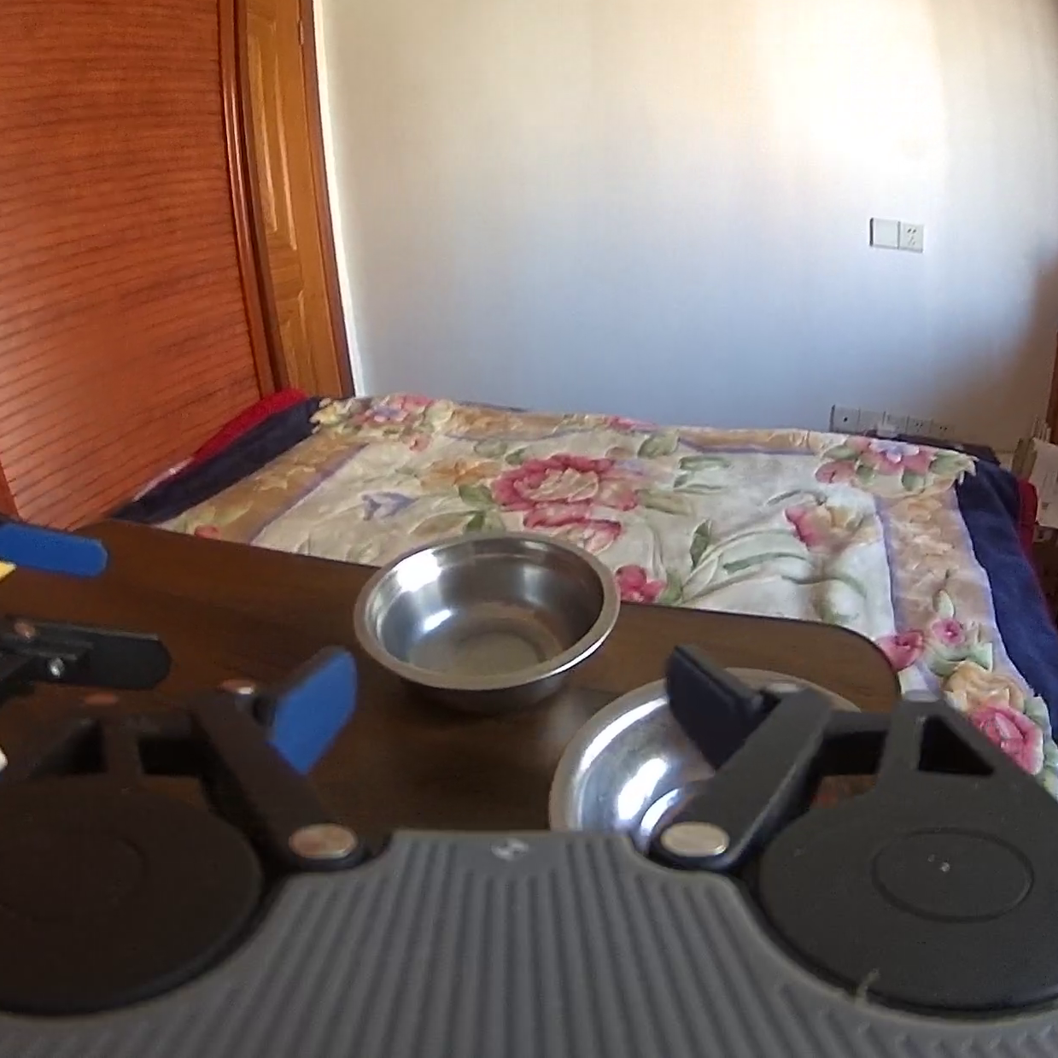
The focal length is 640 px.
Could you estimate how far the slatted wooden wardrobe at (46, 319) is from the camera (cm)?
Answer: around 79.0 cm
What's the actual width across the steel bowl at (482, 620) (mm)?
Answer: around 117 mm
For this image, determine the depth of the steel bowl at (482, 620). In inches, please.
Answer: around 13.6 in
